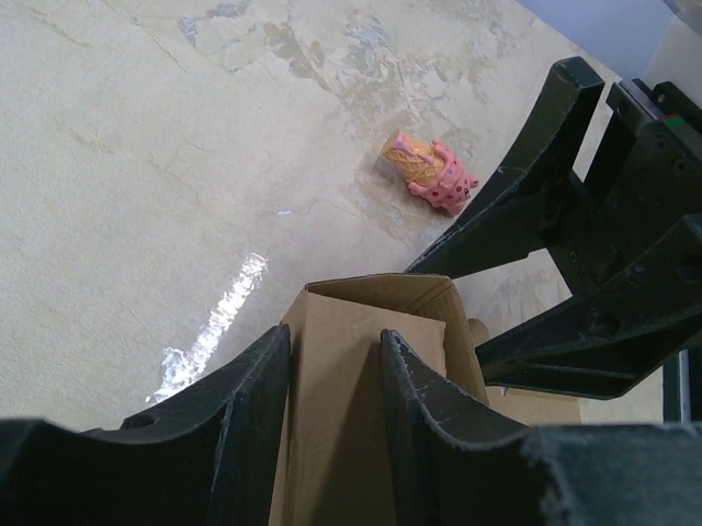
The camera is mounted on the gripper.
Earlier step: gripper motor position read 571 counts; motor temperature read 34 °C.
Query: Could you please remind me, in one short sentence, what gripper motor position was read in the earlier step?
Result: The gripper motor position was read as 571 counts.
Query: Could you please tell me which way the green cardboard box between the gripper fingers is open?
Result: The cardboard box between the fingers is brown, not green, and its open end faces away from the gripper.
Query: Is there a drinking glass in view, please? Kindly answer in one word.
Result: No
Query: Is the separation between point 419,93 and the camera under 20cm? Yes or no?
Result: no
Query: Find the distance between the cardboard seen at 422,299 and the camera.
Result: 17.6cm
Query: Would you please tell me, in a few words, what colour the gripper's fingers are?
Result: Black
